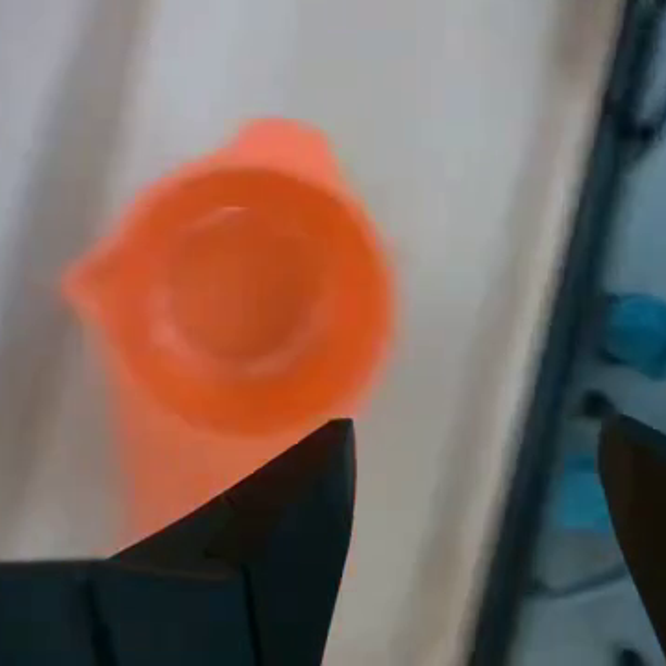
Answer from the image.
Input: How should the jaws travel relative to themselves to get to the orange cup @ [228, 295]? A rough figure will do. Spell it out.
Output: left: five centimetres / up: two centimetres / forward: three centimetres
